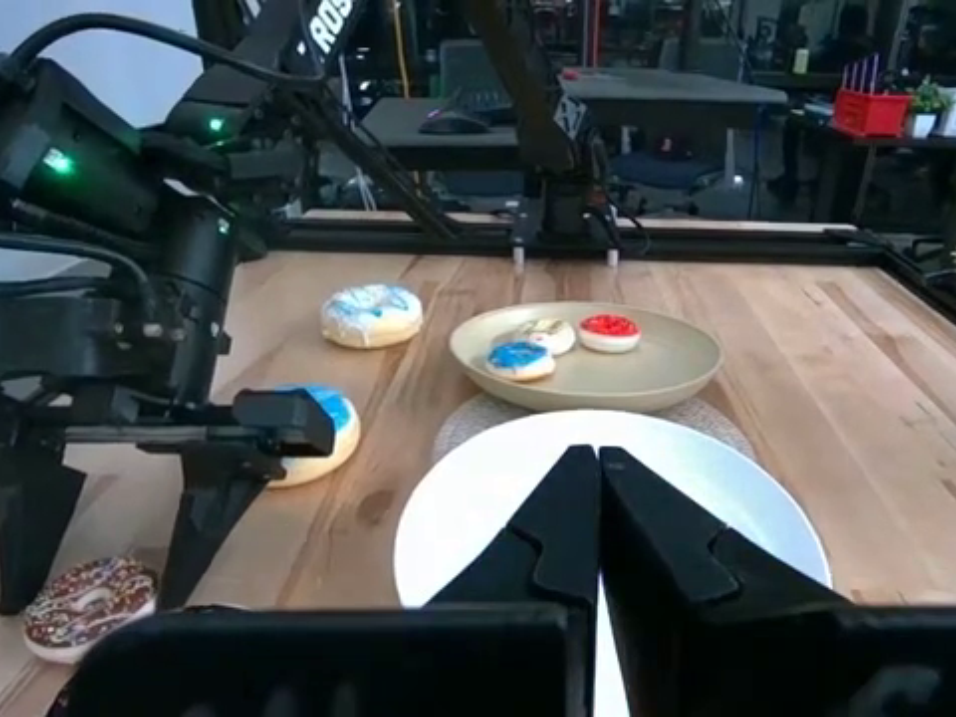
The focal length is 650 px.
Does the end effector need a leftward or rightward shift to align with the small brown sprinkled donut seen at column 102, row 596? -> Pretty sure it's left.
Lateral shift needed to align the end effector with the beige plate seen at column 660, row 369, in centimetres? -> 7.6 centimetres right or so.
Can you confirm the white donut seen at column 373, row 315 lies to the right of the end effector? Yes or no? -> No.
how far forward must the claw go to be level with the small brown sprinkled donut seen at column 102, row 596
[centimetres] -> Looks like 12.6 centimetres.
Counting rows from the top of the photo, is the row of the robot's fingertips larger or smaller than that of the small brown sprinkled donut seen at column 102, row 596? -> The row number is smaller for the robot's fingertips.
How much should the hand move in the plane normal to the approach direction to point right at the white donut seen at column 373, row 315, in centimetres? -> It's 14.7 centimetres left and 9.4 centimetres down.
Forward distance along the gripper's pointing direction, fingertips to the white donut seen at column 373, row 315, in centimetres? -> 40.8 centimetres along the approach axis.
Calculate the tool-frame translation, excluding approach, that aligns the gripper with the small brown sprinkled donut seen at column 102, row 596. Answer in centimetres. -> Move 19.9 centimetres left and 13.5 centimetres down.
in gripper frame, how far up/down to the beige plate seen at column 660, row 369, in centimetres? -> Go 11.7 centimetres down.
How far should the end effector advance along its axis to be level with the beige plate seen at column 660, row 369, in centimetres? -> Looks like 34.9 centimetres.
